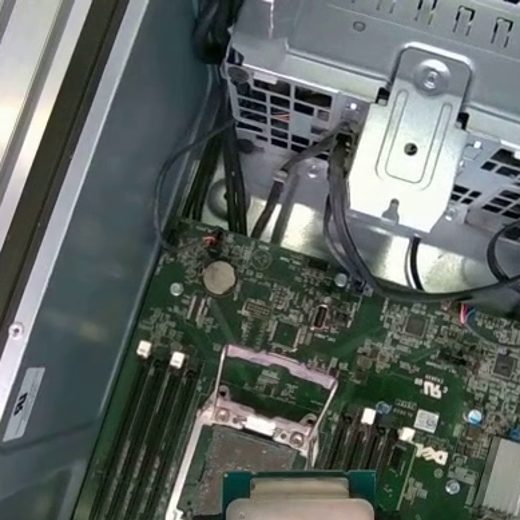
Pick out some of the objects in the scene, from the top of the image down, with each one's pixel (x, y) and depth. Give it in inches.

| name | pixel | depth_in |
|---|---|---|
| black cable | [281, 179] | 13.6 |
| black cable | [235, 194] | 13.4 |
| black cable | [159, 217] | 12.2 |
| black cable | [415, 278] | 12.9 |
| black RAM slot | [369, 437] | 12.3 |
| black RAM slot | [388, 439] | 12.2 |

